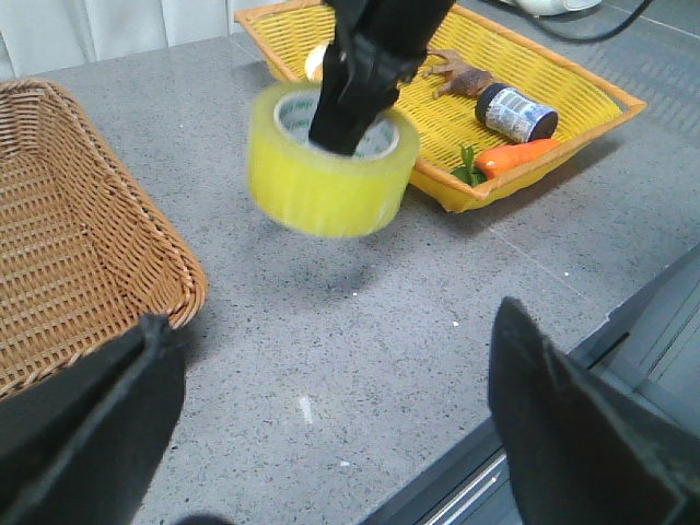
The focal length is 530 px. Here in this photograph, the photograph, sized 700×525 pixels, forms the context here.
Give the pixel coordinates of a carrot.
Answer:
[513,158]

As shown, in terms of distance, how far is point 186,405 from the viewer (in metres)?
0.343

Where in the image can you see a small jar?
[513,108]

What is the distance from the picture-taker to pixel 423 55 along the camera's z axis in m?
0.332

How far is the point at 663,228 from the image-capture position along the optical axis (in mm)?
512

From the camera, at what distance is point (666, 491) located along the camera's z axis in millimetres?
62

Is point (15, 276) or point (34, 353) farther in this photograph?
point (15, 276)

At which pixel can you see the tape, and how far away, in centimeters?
[328, 174], 30.5 centimeters

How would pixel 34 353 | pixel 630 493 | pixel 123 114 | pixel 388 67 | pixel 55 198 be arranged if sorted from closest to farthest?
pixel 630 493, pixel 388 67, pixel 34 353, pixel 55 198, pixel 123 114

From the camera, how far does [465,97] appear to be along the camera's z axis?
26.25 inches

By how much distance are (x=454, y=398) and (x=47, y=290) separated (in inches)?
11.62

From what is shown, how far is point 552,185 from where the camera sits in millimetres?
552

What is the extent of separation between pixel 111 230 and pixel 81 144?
9.2 centimetres

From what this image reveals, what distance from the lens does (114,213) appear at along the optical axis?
405mm

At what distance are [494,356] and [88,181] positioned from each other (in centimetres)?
41.1

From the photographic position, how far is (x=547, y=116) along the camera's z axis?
557 millimetres

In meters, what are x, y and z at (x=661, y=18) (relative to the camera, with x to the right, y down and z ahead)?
(0.547, -0.388, 0.952)

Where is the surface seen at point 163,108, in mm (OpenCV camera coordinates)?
(-213, -147, 613)

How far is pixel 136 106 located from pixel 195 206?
0.658 ft

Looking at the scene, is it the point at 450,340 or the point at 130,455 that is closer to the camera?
the point at 130,455
